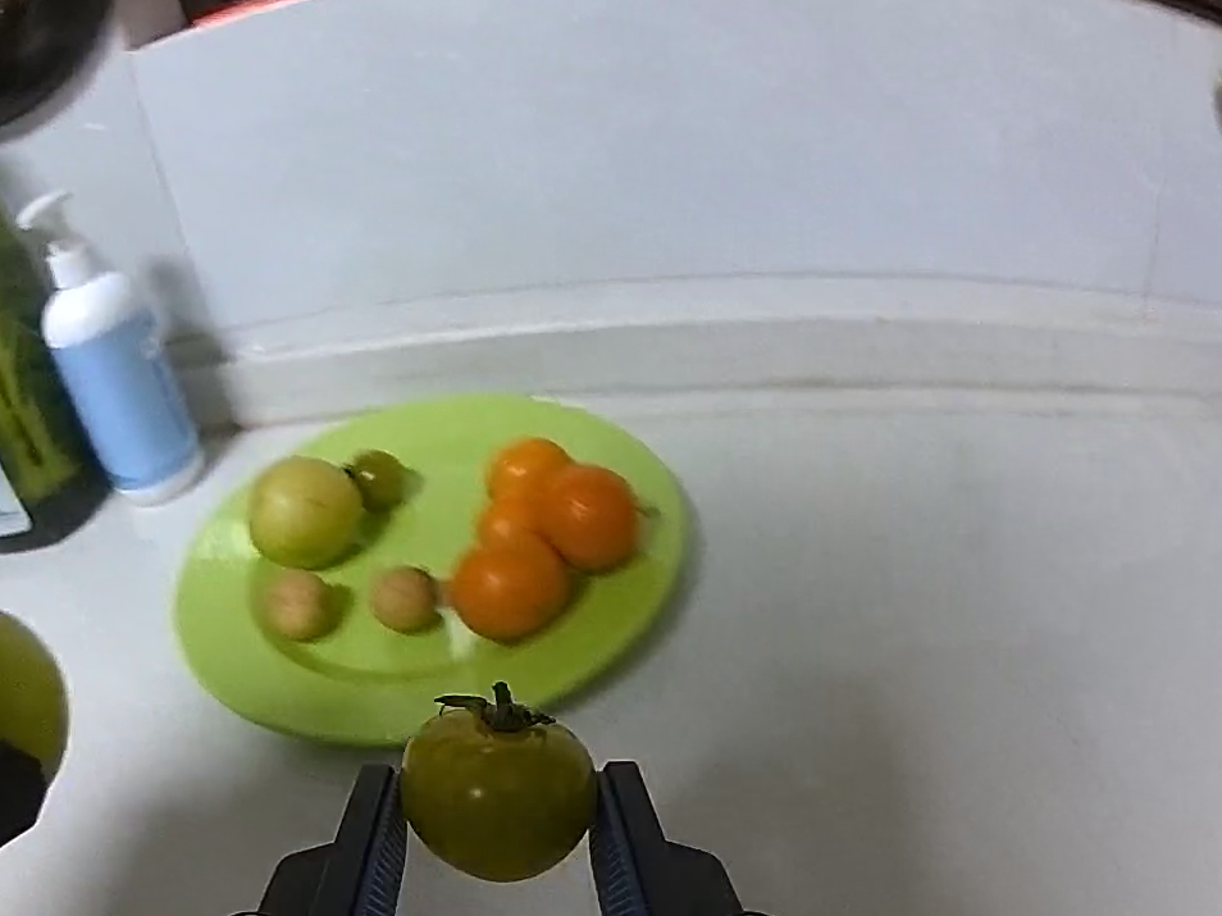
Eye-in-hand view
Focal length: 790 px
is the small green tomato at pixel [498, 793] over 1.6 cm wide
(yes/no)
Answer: Yes
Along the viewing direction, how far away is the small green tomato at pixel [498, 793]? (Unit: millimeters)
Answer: Approximately 108 mm
